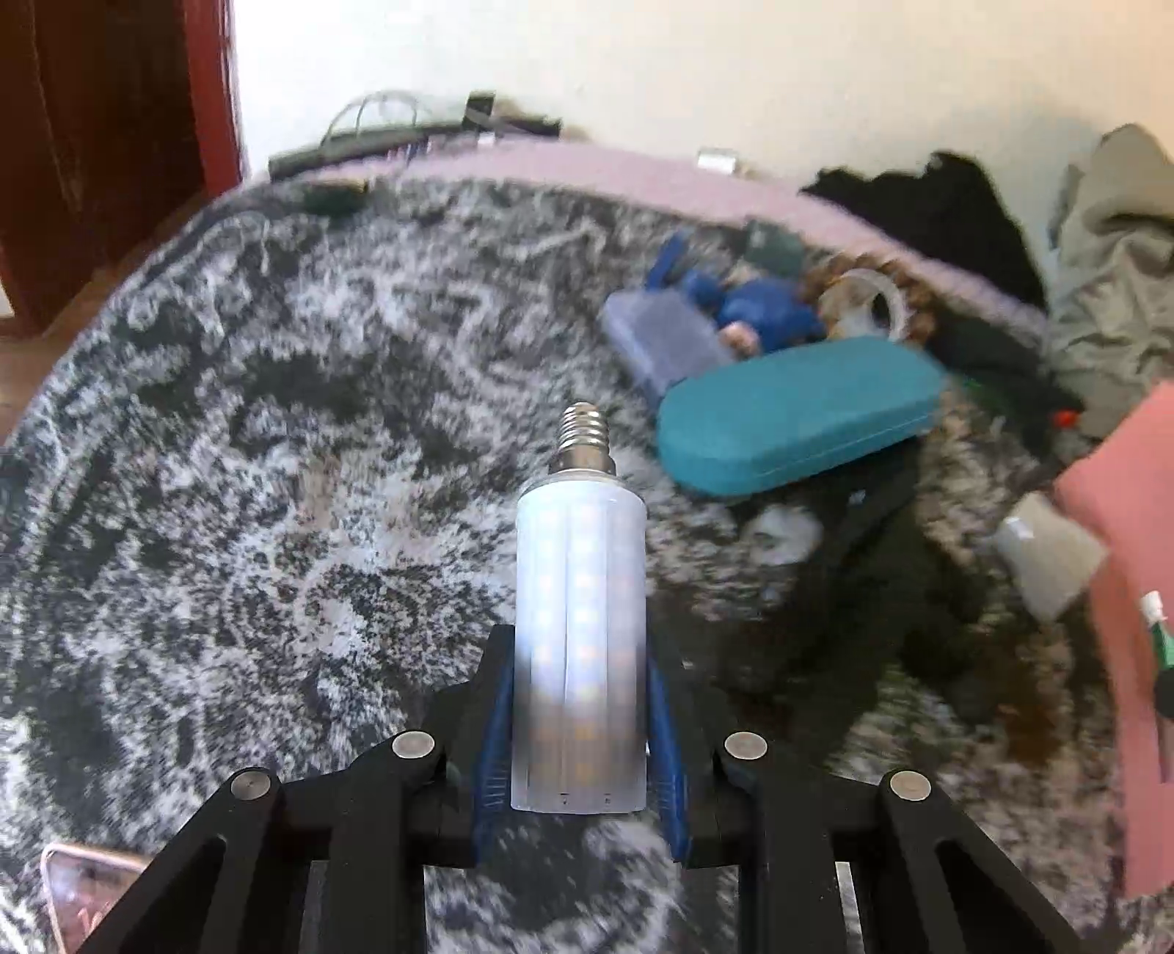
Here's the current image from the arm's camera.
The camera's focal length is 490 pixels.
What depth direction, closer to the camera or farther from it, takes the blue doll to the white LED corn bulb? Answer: Closer.
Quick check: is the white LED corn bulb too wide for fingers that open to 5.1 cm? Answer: No.
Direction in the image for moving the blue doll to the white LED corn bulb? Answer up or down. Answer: Down.
